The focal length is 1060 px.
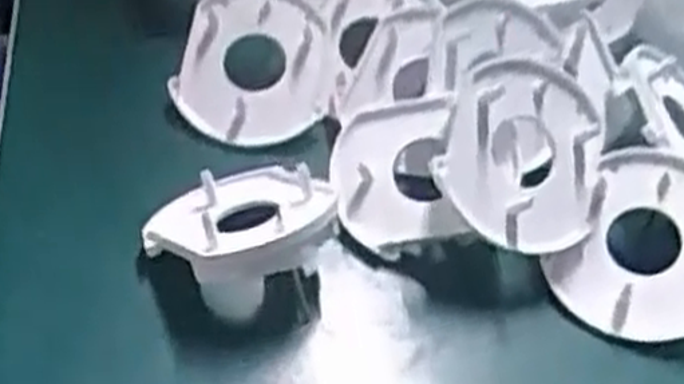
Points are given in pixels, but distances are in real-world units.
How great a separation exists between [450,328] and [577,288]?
0.048m

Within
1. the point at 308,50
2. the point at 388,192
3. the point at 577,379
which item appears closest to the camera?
the point at 577,379

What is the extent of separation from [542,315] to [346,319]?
74mm

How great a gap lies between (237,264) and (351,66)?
13.7cm

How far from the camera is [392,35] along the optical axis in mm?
449

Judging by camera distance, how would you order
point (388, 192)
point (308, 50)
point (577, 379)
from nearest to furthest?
point (577, 379), point (388, 192), point (308, 50)

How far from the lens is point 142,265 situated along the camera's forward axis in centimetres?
37.4

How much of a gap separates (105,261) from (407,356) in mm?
119

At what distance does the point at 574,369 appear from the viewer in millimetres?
368

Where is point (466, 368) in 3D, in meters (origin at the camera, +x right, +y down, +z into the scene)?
(0.042, 0.060, 0.363)

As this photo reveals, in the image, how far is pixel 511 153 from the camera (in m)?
0.401

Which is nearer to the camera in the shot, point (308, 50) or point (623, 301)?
point (623, 301)

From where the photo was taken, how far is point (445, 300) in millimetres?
394

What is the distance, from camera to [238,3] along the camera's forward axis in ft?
1.441

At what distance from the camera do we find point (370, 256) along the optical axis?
38.8 centimetres

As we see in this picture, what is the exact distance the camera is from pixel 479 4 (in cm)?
42.5

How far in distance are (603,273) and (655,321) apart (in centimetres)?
2.4

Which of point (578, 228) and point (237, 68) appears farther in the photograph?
point (237, 68)

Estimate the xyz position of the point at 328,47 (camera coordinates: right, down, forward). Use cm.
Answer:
(-0.6, -6.1, 45.0)

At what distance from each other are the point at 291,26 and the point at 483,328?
0.150m

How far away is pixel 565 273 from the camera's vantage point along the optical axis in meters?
0.388

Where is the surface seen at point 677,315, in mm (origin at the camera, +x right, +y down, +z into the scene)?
(117, 43, 380)

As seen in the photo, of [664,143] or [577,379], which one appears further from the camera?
[664,143]
